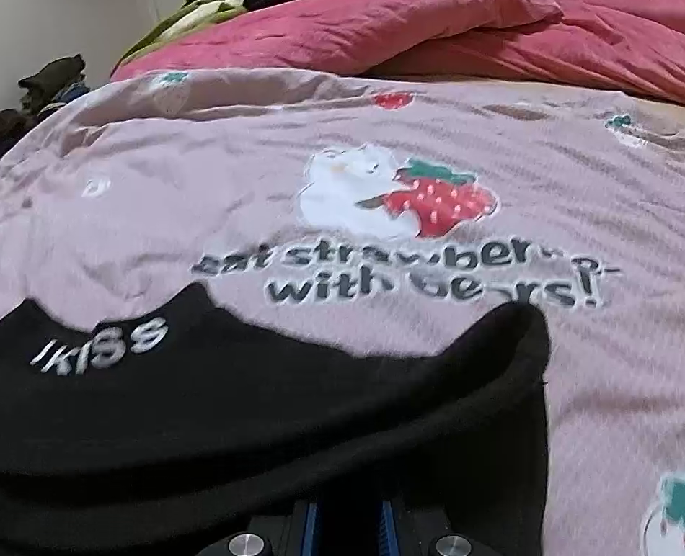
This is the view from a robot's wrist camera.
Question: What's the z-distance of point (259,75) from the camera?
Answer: Approximately 54.7 cm.

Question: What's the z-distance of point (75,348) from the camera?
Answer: Approximately 21.5 cm.

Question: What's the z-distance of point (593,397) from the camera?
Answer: Approximately 15.8 cm.

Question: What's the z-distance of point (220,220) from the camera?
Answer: Approximately 31.7 cm.

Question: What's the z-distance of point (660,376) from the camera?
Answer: Approximately 15.8 cm.

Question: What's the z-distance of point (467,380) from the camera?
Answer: Approximately 11.8 cm.

